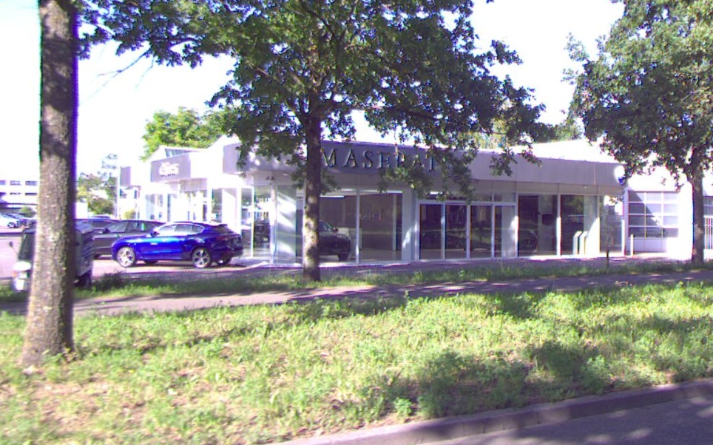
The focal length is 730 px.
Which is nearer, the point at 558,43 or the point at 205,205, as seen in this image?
the point at 558,43

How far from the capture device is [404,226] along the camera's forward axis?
101ft

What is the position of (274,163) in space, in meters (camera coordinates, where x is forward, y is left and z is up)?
(27.17, 2.90, 2.07)

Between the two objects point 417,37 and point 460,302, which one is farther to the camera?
point 417,37

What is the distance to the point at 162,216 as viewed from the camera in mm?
41231

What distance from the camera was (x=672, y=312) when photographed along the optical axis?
31.1 ft

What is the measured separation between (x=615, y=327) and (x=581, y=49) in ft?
43.8

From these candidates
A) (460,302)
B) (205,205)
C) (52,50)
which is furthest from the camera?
(205,205)

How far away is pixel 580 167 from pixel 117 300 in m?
27.2

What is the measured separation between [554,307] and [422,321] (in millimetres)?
2317

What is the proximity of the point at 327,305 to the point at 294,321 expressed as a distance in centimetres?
167

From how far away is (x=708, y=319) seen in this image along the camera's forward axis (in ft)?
29.4

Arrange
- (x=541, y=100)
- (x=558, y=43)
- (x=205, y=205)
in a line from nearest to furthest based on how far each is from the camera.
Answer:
(x=541, y=100), (x=558, y=43), (x=205, y=205)

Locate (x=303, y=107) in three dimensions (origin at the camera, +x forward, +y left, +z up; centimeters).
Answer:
(1635, 114, 246)

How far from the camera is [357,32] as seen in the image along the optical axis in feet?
54.4

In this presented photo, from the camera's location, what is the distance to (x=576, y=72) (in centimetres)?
2086

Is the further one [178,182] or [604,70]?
[178,182]

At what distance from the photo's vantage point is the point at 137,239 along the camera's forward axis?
2819 cm

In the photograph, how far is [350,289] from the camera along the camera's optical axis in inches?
488

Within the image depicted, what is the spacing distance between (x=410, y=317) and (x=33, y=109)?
4.73 m

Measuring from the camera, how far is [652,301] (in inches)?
390

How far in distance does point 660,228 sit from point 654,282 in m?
31.0

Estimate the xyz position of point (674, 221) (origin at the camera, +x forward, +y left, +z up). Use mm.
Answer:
(40321, -18404, 12)
